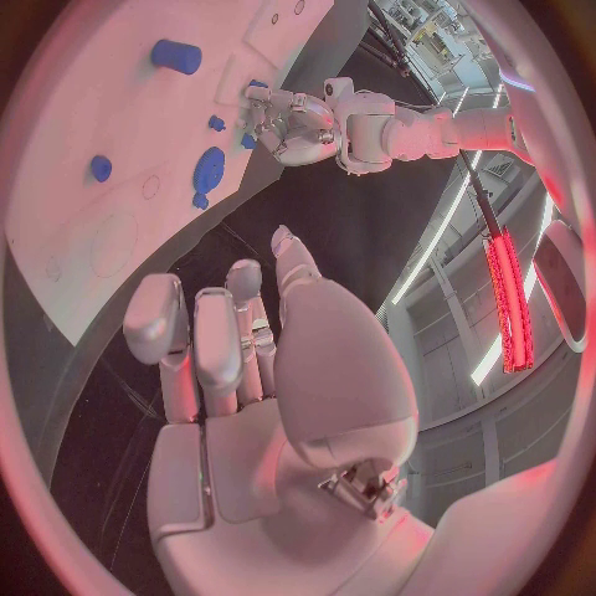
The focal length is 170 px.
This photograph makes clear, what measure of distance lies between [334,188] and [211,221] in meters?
0.84

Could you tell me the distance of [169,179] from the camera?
0.15m

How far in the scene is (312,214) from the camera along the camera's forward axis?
1.00 m

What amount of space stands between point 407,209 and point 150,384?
1688mm

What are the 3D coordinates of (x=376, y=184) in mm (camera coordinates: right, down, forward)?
(551, -593, 917)

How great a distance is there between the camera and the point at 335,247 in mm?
1098

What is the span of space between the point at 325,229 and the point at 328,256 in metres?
0.15

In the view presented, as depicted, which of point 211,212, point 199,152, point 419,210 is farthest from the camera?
point 419,210

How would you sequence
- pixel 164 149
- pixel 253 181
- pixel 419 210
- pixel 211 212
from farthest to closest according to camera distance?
pixel 419 210 > pixel 253 181 > pixel 211 212 > pixel 164 149

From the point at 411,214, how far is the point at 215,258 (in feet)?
4.34

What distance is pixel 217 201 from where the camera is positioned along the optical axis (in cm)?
31.5

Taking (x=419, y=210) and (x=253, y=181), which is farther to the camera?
(x=419, y=210)

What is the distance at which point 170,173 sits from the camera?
14.5 cm

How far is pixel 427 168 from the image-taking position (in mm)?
847

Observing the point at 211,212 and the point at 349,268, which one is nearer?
the point at 211,212

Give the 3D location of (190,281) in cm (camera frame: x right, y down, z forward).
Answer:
(-47.0, -6.1, 68.8)

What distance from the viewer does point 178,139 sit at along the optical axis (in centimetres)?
12.4

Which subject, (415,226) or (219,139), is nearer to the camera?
(219,139)

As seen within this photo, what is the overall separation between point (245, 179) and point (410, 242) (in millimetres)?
1251

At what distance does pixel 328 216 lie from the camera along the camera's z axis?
1.01 m

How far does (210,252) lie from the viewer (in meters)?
0.76

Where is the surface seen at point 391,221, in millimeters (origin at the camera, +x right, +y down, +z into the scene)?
(705, -433, 1020)

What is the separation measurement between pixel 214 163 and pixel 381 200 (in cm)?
111.0
